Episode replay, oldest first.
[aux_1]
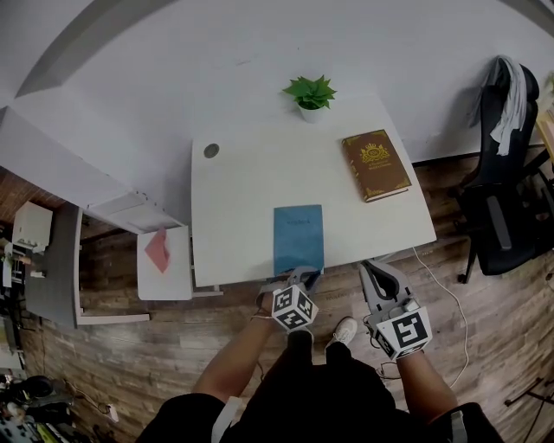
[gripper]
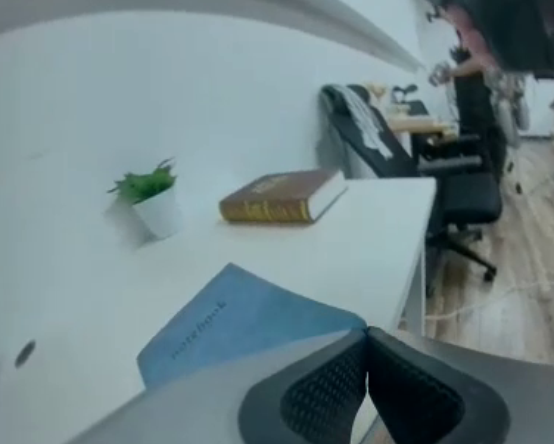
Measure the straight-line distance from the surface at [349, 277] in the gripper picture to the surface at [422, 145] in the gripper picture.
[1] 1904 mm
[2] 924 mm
[1] 1904 mm
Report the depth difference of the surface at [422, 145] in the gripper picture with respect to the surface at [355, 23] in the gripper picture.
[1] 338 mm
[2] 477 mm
[2] 477 mm
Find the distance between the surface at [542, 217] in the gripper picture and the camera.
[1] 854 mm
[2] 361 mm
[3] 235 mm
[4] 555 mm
[1] 854 mm
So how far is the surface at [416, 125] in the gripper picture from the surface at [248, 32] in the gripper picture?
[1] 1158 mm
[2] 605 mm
[1] 1158 mm
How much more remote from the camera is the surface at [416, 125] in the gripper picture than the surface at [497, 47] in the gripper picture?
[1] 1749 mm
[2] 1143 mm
[2] 1143 mm
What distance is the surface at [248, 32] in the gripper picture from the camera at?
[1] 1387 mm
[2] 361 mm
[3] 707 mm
[3] 707 mm
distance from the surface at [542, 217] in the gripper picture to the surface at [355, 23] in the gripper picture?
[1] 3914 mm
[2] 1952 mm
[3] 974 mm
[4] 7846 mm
[2] 1952 mm
